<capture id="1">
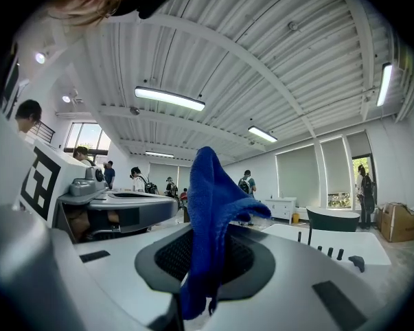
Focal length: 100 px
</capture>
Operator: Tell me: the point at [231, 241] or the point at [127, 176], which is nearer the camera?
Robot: the point at [231, 241]
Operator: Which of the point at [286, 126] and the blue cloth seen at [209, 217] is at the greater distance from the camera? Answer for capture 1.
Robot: the point at [286, 126]
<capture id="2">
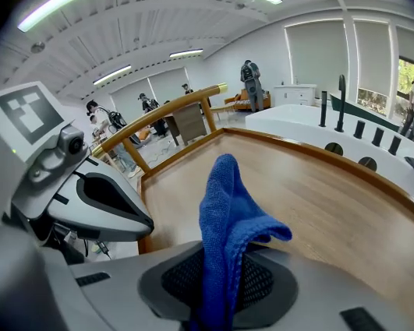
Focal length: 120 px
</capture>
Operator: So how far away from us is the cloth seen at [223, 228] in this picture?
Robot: 85 mm
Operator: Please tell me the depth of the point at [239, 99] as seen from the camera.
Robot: 4188 mm
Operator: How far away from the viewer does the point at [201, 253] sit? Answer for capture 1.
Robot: 76 mm
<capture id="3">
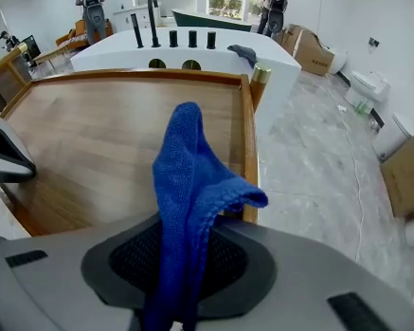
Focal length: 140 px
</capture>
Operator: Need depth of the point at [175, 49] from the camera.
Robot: 587 mm
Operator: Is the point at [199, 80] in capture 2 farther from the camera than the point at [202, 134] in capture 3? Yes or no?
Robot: yes
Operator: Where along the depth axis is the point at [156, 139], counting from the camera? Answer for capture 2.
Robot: 3934 mm
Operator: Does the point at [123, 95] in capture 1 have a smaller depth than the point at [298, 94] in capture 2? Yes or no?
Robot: yes
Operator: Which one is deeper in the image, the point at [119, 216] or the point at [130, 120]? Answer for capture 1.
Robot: the point at [130, 120]
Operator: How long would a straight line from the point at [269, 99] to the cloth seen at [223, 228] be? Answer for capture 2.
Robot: 4396 mm
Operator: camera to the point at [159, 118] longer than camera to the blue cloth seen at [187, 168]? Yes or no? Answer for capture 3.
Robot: yes
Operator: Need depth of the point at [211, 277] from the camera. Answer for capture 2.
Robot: 66 mm
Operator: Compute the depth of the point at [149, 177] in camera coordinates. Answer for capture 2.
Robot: 304 mm
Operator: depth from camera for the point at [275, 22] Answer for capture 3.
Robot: 1868 mm
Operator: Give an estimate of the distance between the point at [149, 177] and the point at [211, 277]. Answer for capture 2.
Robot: 291 mm
